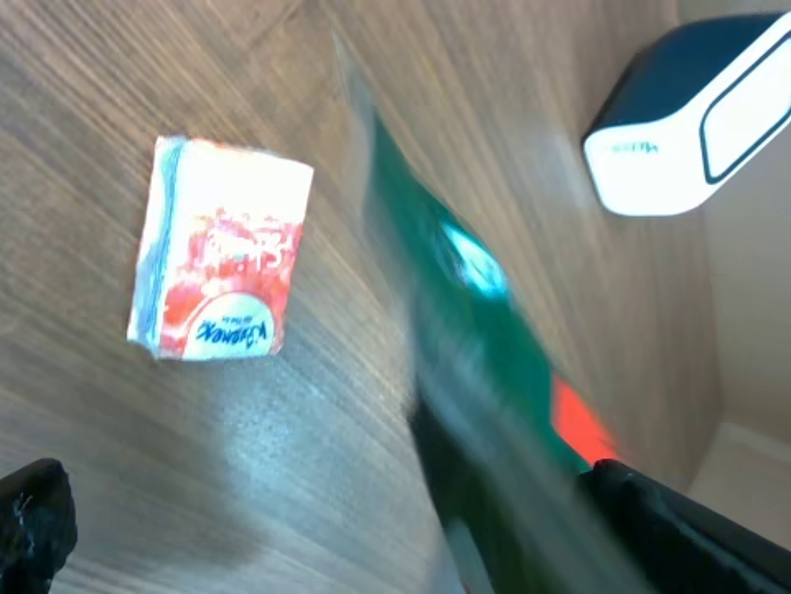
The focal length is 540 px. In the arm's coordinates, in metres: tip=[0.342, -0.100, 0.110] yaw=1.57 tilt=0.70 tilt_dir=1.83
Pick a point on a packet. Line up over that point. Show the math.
Packet: pixel (228, 192)
Spot straight below the gripper: (103, 311)
Offset right in the picture ≈ 0.036 m
Offset up in the picture ≈ 0.042 m
Picture right, in the arm's axes = (cos(yaw), sin(yaw)) = (cos(1.57), sin(1.57)) = (0.001, 1.000)
Picture up, in the arm's axes = (-sin(yaw), cos(yaw)) = (-1.000, 0.001)
Move = offset right * picture right + offset up * picture up = 0.036 * (0.001, 1.000) + 0.042 * (-1.000, 0.001) = (-0.042, 0.036) m
New position = tip + move = (0.342, -0.100) + (-0.042, 0.036) = (0.300, -0.064) m
Length of the move = sqrt((-0.042)^2 + 0.036^2) = 0.055 m
Lined up before the move (within 0.02 m)? 0.055 >= 0.02, so no
